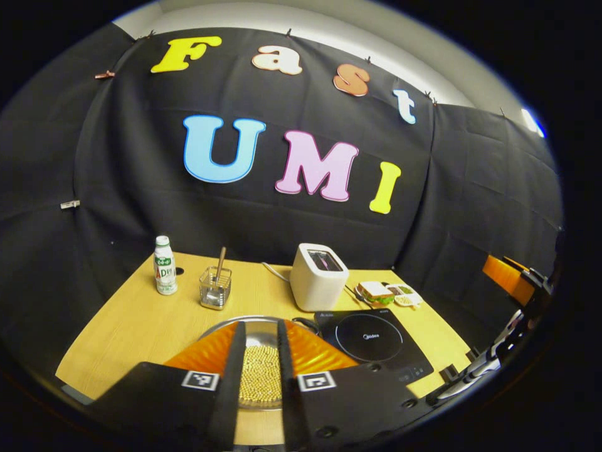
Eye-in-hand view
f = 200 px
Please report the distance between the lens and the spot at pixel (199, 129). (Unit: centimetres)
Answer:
The camera is 64.4 centimetres from the spot at pixel (199, 129).
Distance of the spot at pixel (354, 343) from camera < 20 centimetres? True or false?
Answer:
False
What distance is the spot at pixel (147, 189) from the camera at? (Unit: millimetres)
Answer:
Roughly 631 millimetres from the viewpoint.
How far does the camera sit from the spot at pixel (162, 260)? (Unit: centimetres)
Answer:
Its depth is about 43.1 centimetres.
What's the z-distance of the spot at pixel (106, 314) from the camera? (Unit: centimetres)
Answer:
Close to 27.2 centimetres.
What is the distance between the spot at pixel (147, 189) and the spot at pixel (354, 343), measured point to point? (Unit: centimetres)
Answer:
Approximately 93.0 centimetres.
